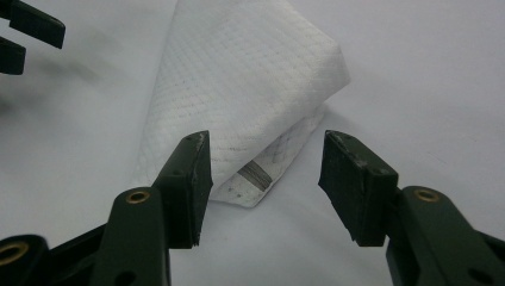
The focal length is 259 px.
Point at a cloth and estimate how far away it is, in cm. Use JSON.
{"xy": [238, 94], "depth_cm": 15.3}
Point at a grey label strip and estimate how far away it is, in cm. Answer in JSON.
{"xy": [256, 173], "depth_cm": 16.3}
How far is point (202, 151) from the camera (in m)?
0.092
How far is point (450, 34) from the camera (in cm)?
19.5
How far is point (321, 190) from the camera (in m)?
0.158
